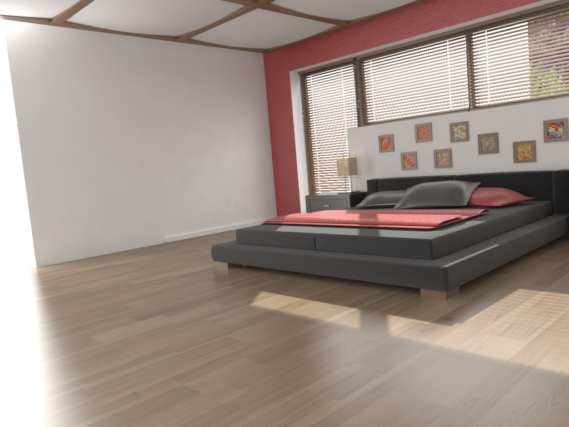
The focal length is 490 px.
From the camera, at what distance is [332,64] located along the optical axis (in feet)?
21.2

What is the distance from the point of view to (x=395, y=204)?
485 centimetres

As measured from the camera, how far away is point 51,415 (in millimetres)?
1755

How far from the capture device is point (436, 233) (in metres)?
3.09

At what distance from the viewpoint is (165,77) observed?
6026 millimetres

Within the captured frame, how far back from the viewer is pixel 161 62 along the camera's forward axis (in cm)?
599

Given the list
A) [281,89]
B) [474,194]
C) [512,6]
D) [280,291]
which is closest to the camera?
[280,291]

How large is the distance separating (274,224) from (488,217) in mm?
1732

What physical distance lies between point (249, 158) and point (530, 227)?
4098 mm

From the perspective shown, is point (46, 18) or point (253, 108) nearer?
point (46, 18)

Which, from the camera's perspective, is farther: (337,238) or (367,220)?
(367,220)

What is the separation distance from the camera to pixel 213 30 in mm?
5438

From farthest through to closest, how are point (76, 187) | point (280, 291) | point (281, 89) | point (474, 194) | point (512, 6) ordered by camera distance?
point (281, 89) > point (76, 187) > point (512, 6) > point (474, 194) > point (280, 291)

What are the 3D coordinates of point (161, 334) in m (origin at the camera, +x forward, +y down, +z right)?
(2.54, 0.63, -0.63)

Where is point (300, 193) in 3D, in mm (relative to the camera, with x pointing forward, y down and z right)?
(6987, -280, 232)

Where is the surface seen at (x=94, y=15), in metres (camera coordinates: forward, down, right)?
(4.61, -1.85, -1.78)

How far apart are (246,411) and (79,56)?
4798 millimetres

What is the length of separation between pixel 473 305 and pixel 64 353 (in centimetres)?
208

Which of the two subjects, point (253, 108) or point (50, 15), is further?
point (253, 108)

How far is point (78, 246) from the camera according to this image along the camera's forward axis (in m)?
5.31

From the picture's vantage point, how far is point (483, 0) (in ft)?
15.9

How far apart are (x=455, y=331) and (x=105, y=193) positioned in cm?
436

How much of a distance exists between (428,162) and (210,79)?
3.03 m
